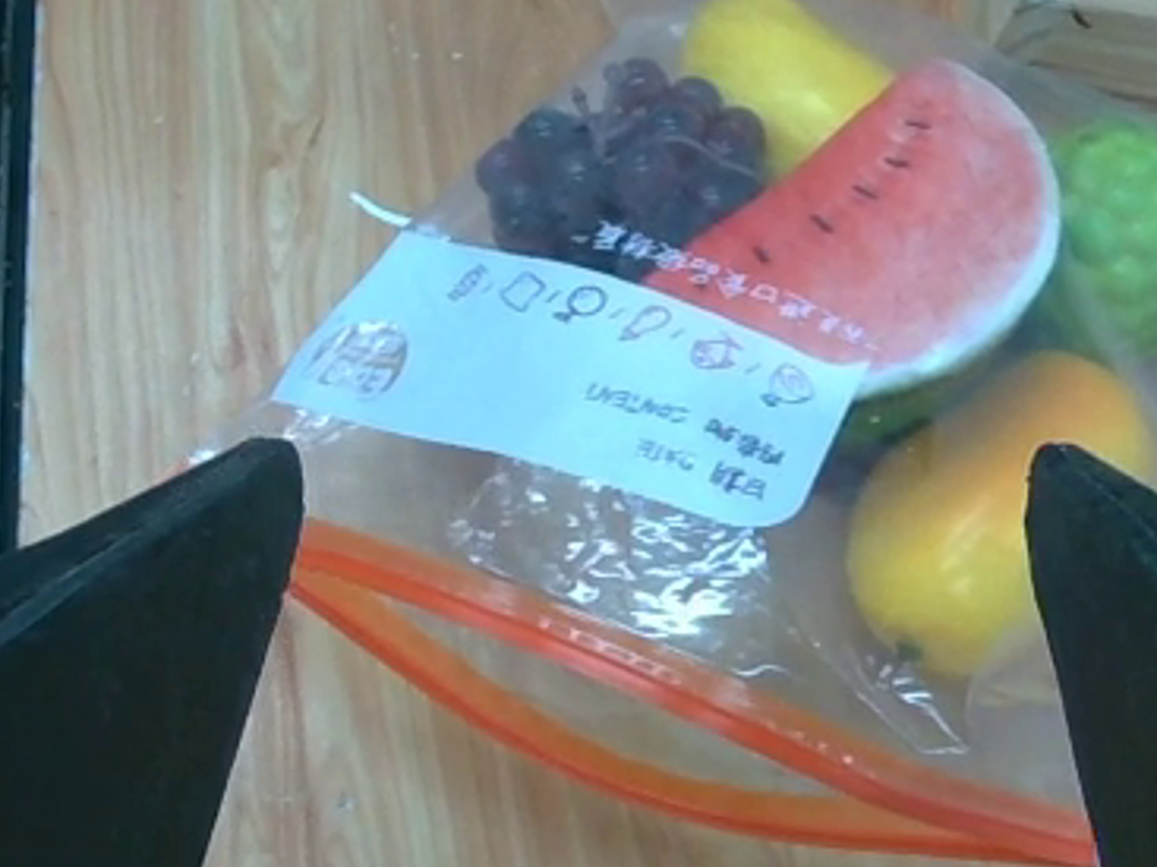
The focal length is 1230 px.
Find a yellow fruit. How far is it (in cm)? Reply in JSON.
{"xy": [941, 515], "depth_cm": 31.9}
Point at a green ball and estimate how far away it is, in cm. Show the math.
Position in the image: (1136, 279)
Edge pixels: (1122, 358), (1145, 123)
Apparent size = √((1145 − 1122)² + (358 − 123)²) = 236 px
Physical size ≈ 7.5 cm
Depth = focal length × physical size / apparent size = 1230 × 7.5 / 236 = 39.1 cm
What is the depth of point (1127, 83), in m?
0.465
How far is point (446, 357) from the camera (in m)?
0.293
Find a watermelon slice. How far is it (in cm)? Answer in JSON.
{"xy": [896, 253], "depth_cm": 32.1}
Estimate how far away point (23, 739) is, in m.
0.092
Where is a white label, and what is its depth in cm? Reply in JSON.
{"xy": [569, 370], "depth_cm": 28.0}
